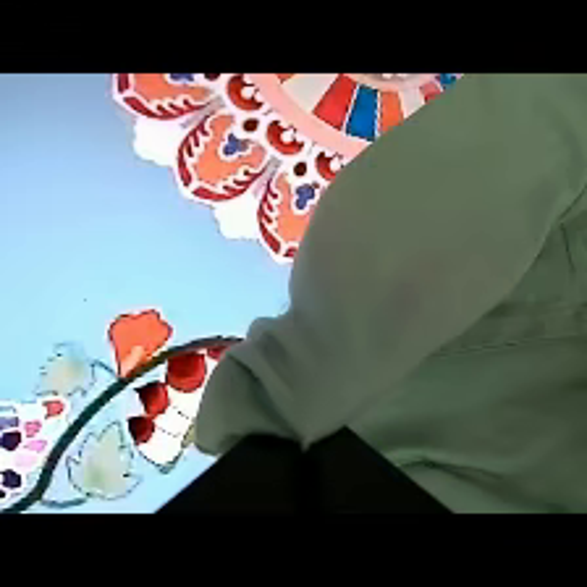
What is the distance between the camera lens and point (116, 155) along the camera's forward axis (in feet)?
1.414

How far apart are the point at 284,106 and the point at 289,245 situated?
4.03 inches

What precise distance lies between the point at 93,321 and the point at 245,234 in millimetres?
121

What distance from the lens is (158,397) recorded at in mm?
423

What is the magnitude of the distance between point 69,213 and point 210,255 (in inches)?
3.88

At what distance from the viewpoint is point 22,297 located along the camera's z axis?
0.410 metres

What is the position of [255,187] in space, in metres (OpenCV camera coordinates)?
(-0.013, -0.084, 0.452)

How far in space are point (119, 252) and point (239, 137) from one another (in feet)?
0.392

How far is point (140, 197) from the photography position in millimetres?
433

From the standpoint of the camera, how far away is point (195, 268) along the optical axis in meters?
0.439

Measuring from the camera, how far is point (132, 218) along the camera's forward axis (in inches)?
16.94

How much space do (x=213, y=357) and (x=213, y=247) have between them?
0.253 feet

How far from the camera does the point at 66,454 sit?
15.99 inches

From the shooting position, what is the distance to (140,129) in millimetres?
436

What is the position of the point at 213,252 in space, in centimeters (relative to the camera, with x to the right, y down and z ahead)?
(-4.2, -3.6, 44.3)

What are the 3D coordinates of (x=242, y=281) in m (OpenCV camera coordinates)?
(-0.022, -0.016, 0.445)

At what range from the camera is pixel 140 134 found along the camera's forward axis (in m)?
0.436

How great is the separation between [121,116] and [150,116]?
2.0 centimetres
